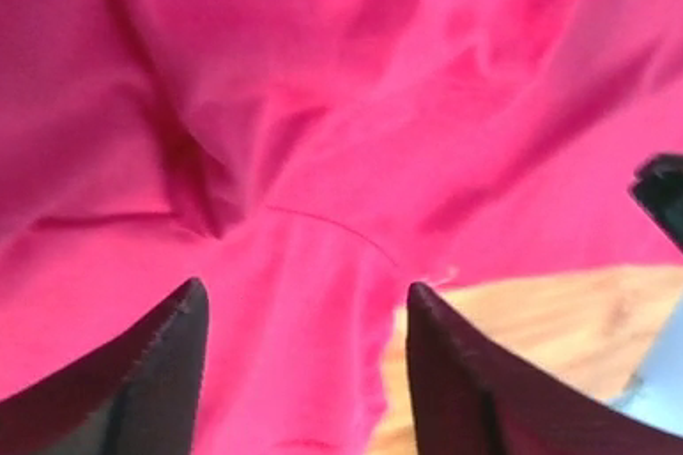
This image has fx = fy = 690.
left or right of the jaws: the pink cloth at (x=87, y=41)
Left
How far does the arm still need to advance before the fingertips are even with the pink cloth?
Around 3.9cm
